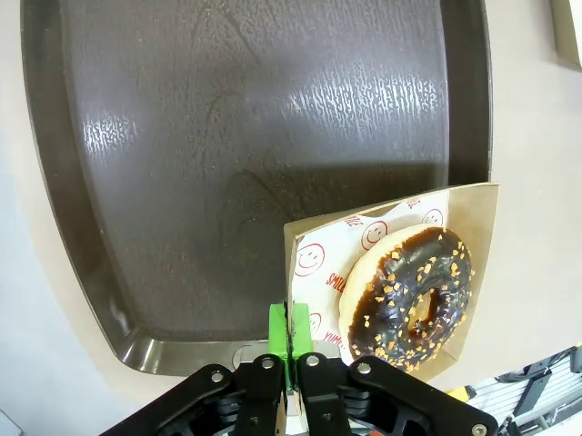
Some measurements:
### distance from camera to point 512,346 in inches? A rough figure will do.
Around 11 in.

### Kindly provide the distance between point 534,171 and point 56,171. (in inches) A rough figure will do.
Around 14 in.

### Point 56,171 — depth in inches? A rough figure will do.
Around 7 in.

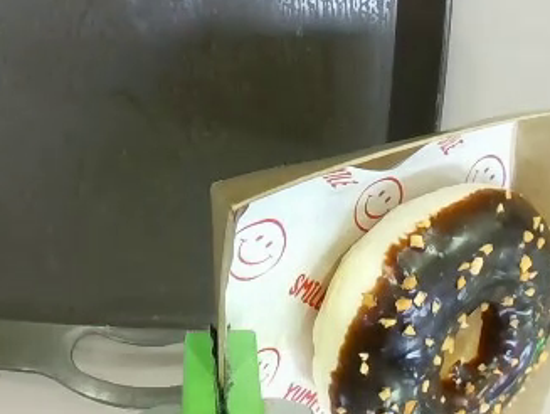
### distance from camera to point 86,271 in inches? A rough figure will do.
Around 13 in.

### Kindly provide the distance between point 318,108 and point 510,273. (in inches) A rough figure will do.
Around 6 in.

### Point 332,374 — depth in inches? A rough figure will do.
Around 6 in.

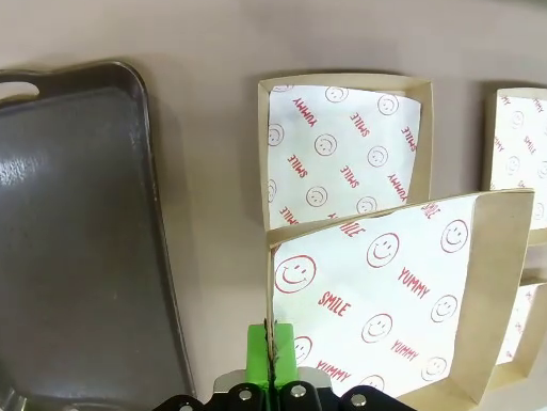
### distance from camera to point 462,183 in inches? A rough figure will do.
Around 13 in.

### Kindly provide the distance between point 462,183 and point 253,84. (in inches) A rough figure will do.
Around 8 in.

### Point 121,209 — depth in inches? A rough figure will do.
Around 12 in.

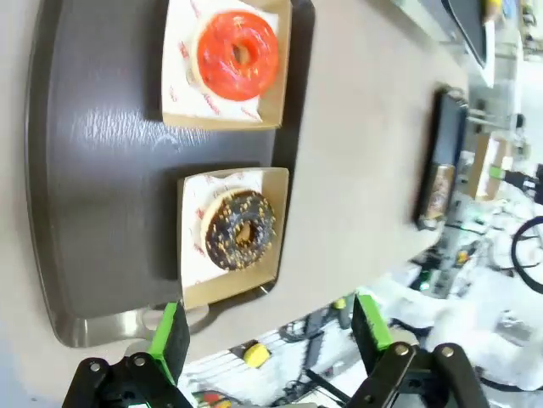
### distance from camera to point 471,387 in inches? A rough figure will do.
Around 3 in.

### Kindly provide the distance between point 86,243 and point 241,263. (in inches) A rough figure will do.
Around 6 in.

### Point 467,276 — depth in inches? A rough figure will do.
Around 94 in.

